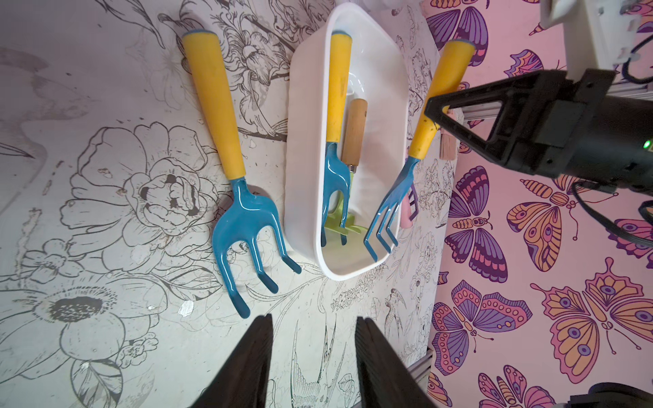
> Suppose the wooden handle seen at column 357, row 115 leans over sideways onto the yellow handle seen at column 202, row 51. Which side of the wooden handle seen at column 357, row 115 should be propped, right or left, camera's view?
left
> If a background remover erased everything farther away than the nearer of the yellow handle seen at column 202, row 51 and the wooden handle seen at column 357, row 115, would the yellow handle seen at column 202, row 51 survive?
yes
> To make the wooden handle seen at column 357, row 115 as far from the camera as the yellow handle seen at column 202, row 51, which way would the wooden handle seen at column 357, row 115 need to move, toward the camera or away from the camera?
toward the camera
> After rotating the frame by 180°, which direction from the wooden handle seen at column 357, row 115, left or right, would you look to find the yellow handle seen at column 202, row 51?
right
